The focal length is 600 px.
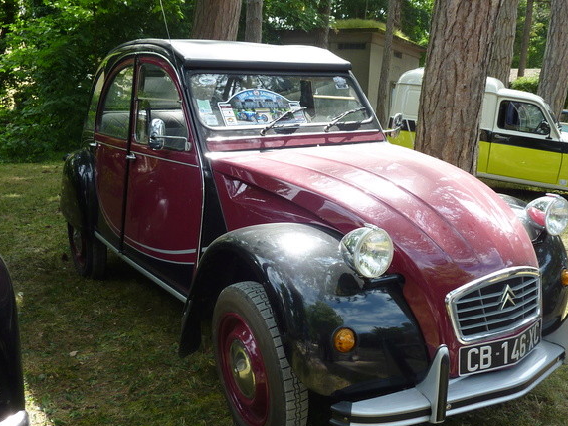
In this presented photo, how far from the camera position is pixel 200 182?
3.71m

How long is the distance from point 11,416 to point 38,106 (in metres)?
13.5

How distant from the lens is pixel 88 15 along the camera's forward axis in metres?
14.3

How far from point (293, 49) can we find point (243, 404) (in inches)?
101

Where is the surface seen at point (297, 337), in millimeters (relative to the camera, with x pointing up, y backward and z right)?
(-536, -2594, 62)

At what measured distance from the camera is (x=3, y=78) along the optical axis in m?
17.7

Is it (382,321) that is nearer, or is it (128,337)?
(382,321)

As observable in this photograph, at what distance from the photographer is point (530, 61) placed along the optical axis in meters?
51.6

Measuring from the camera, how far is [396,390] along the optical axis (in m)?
2.64

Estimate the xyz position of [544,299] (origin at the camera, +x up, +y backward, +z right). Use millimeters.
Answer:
(-470, -3193, 1422)

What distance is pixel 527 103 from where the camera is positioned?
9682 millimetres

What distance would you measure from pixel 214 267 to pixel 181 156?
35.3 inches

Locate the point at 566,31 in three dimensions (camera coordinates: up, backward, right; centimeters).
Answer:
(411, -1311, 639)

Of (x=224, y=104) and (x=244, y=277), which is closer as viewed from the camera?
(x=244, y=277)

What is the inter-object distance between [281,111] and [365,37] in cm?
2118

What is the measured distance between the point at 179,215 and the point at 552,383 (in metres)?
2.65

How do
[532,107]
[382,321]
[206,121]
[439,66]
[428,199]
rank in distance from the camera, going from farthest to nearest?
[532,107]
[439,66]
[206,121]
[428,199]
[382,321]

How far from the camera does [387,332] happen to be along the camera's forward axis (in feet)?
8.56

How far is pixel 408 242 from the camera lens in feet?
9.24

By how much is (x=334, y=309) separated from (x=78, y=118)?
13187 mm

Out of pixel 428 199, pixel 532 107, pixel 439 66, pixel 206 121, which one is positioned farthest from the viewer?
pixel 532 107

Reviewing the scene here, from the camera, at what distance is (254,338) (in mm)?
2864

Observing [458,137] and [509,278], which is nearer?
[509,278]
